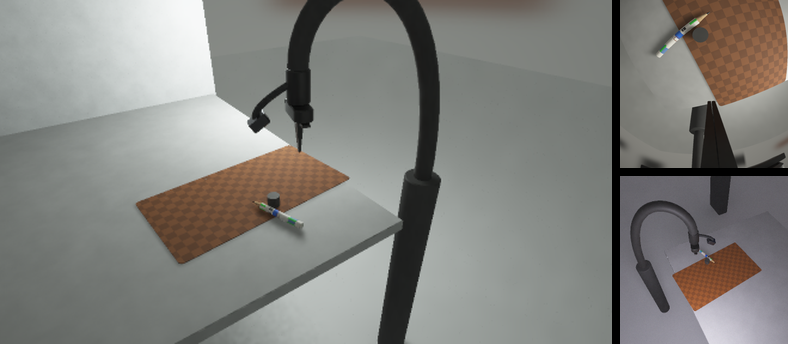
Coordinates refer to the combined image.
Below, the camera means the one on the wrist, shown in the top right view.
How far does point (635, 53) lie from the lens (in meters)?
0.185

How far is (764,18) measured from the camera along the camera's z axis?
130 mm

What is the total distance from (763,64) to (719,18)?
0.158m

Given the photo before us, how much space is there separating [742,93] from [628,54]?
36.4 cm

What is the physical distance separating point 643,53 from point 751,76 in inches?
11.52

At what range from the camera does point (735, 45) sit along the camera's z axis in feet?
0.581

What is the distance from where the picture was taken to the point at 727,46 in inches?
7.05

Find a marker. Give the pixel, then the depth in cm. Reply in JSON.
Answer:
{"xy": [680, 34], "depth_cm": 15.3}

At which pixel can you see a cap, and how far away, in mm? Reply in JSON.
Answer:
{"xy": [700, 34], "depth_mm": 144}

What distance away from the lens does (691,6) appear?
0.130 meters

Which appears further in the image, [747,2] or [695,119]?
[695,119]

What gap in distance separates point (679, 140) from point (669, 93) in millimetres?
2659

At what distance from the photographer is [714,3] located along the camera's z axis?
0.412 feet

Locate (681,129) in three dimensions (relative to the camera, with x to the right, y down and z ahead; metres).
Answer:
(-0.513, 1.008, 1.774)

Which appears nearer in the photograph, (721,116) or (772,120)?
(721,116)

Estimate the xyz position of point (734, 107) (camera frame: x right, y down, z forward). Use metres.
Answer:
(0.485, 0.376, 1.312)

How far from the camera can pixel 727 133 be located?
187.2 centimetres

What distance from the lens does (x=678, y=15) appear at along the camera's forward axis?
0.462ft
